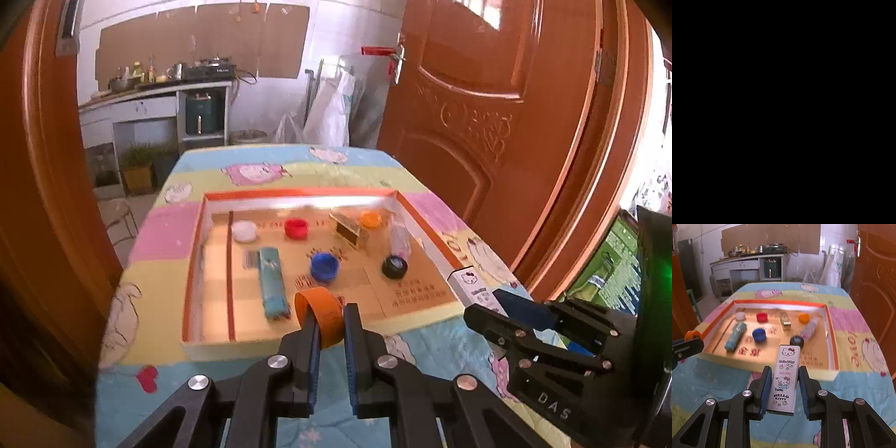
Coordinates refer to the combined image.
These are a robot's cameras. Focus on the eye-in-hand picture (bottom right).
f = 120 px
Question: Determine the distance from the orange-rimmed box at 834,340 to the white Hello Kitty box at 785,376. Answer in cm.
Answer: 15.2

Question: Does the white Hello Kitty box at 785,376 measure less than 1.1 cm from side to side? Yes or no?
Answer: no

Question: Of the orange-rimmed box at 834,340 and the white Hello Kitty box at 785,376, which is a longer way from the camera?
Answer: orange-rimmed box

